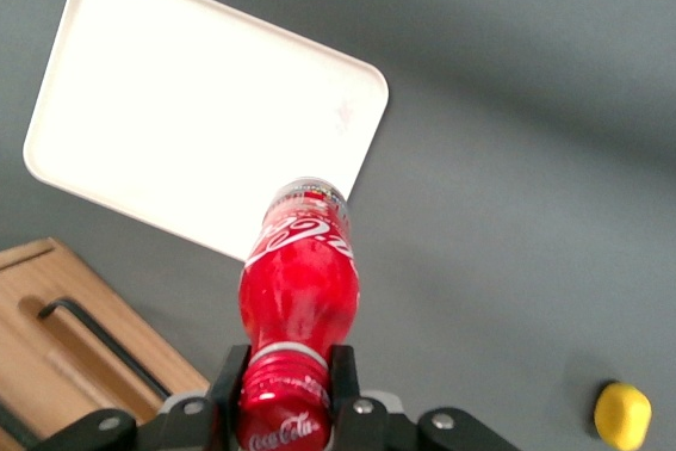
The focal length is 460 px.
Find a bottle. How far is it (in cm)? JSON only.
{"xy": [297, 273], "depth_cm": 16.7}
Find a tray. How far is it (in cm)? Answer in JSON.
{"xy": [183, 100], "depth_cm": 53.8}
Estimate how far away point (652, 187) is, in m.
0.551
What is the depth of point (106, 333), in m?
0.457
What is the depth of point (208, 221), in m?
0.560
